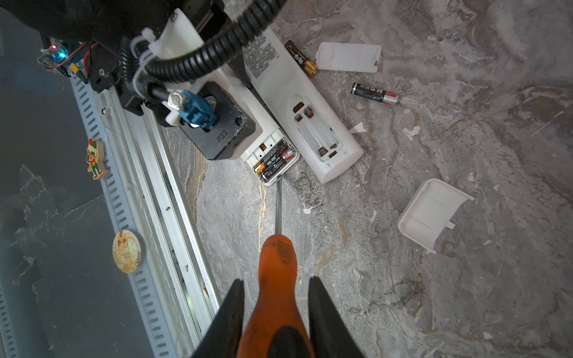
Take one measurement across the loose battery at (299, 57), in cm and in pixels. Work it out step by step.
Actual span: about 4.5 cm
Edges: (286, 43), (314, 73)
Apparent span = sqrt((314 - 286)^2 + (73 - 43)^2) = 41 px
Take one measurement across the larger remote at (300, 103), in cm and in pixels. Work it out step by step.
Actual span: about 4.8 cm
Edges: (278, 121), (318, 91)
Apparent span = sqrt((318 - 278)^2 + (121 - 91)^2) = 50 px
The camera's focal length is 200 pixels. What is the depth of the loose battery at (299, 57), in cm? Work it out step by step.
Distance = focal length * actual span / apparent span = 200 * 4.5 / 41 = 22.0 cm
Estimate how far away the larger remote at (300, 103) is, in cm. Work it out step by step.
Distance = focal length * actual span / apparent span = 200 * 4.8 / 50 = 19.2 cm
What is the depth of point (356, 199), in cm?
20.4
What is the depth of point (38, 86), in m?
0.349
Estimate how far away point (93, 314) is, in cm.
31.8
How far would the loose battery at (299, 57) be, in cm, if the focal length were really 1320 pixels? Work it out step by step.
Distance = focal length * actual span / apparent span = 1320 * 4.5 / 41 = 144.9 cm
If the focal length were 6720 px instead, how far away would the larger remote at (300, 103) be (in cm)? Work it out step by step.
Distance = focal length * actual span / apparent span = 6720 * 4.8 / 50 = 645.1 cm
